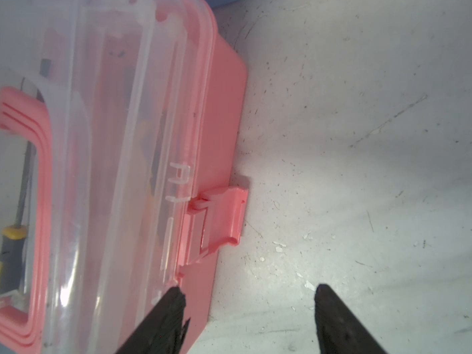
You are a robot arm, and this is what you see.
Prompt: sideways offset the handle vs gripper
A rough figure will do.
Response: left by 0.11m

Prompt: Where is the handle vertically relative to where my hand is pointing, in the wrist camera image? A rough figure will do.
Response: up by 0.06m

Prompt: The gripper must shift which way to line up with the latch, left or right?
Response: left

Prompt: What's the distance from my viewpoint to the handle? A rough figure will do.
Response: about 0.11m

